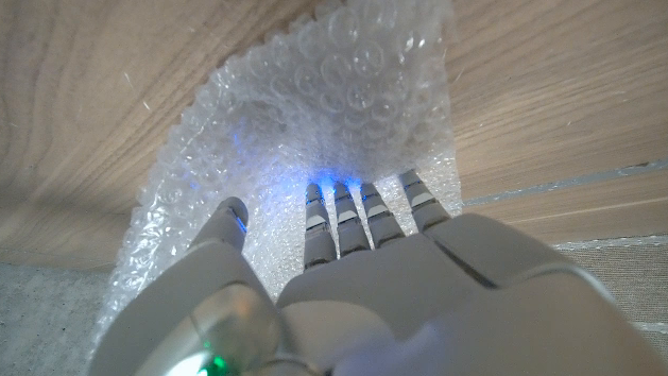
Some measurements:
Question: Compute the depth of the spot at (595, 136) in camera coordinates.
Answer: 136 mm

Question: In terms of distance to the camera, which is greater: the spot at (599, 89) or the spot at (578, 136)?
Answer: the spot at (578, 136)

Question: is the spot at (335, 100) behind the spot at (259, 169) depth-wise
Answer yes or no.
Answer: no

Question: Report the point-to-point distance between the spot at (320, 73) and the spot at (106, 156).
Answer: 147 mm

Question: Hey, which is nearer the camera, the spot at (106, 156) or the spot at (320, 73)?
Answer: the spot at (320, 73)

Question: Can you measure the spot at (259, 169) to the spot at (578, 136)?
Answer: 178 mm

